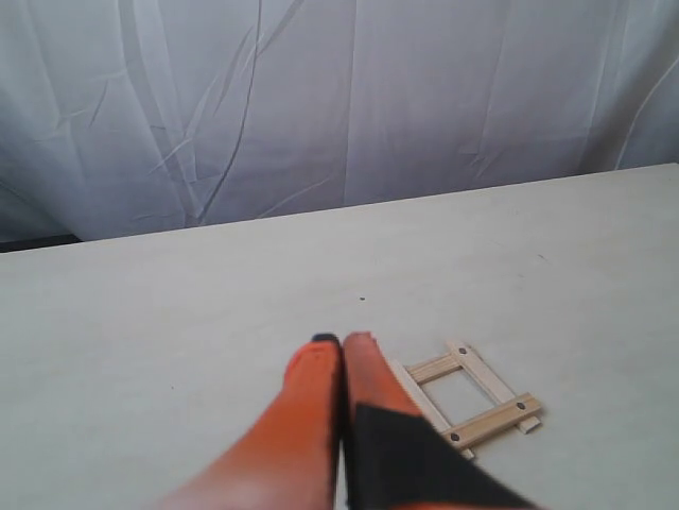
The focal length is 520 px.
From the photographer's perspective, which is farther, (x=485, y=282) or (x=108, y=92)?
(x=108, y=92)

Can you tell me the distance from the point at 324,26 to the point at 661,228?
1.870 ft

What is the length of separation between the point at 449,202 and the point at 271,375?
0.424 m

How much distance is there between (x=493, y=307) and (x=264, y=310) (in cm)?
26.1

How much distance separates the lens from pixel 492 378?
50.9cm

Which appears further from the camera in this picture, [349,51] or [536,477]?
[349,51]

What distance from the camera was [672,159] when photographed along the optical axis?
1.106 m

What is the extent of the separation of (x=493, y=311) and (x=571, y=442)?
16.7 cm

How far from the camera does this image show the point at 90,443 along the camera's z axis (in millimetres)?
430

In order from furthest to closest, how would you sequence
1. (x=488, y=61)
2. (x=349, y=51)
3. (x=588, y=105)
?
(x=588, y=105)
(x=488, y=61)
(x=349, y=51)

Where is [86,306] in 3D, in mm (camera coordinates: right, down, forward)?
(-268, 80, 561)

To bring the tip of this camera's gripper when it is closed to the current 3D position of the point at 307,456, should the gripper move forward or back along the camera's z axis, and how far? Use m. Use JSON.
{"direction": "back", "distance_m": 0.049}

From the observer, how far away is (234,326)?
549 mm

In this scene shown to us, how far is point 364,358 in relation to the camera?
102 mm

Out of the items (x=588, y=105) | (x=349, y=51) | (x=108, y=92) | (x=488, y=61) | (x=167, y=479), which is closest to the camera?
(x=167, y=479)

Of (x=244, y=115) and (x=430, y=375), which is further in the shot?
(x=244, y=115)

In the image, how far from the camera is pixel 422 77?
32.30 inches

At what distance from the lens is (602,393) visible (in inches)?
19.91

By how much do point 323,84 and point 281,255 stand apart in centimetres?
28.1

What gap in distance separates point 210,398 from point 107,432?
86 millimetres

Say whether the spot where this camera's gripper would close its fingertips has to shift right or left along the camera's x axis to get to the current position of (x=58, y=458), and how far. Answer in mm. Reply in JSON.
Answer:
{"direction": "left", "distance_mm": 222}

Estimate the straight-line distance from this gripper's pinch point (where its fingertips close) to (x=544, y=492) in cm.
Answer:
38.3

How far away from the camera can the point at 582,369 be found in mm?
530

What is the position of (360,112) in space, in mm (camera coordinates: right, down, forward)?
(35, -188, 825)

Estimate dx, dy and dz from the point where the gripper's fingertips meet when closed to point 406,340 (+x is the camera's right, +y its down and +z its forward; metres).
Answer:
(0.071, 0.082, 0.428)

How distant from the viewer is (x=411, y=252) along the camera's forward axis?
2.239ft

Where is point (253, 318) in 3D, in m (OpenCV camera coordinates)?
(-0.091, 0.093, 0.562)
